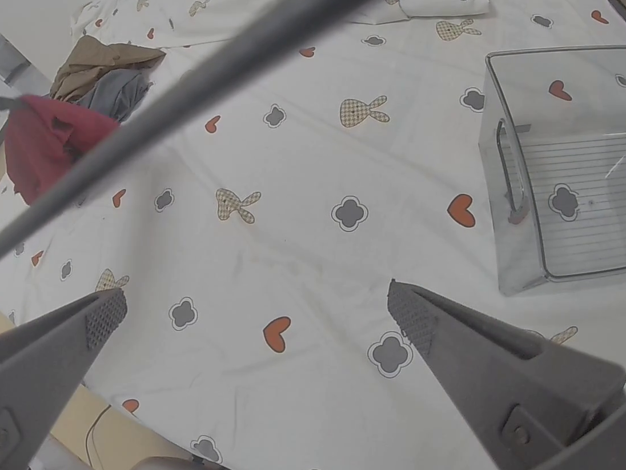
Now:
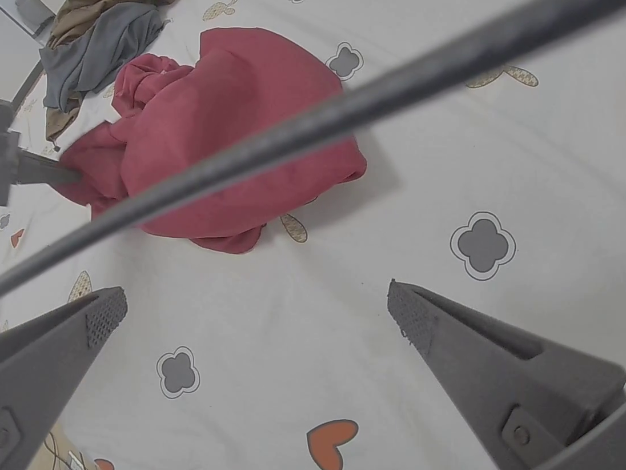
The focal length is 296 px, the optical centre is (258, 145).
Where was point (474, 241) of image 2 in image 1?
[344, 211]
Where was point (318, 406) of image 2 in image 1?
[268, 312]
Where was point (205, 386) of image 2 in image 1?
[201, 318]
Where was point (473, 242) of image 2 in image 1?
[344, 212]
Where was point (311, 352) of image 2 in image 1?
[260, 281]
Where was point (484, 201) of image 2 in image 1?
[350, 189]
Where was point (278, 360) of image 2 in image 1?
[242, 289]
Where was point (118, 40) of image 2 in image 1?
[114, 100]
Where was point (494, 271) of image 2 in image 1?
[356, 226]
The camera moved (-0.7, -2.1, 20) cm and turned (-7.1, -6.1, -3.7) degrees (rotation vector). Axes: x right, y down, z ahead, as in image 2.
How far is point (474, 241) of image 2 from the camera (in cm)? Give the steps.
Match in image 1: (344, 211)
Lens distortion: too large to triangulate
Estimated depth ≈ 18.2 cm
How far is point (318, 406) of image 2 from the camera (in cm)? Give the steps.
Match in image 1: (268, 312)
Lens distortion: too large to triangulate
Estimated depth ≈ 17.0 cm
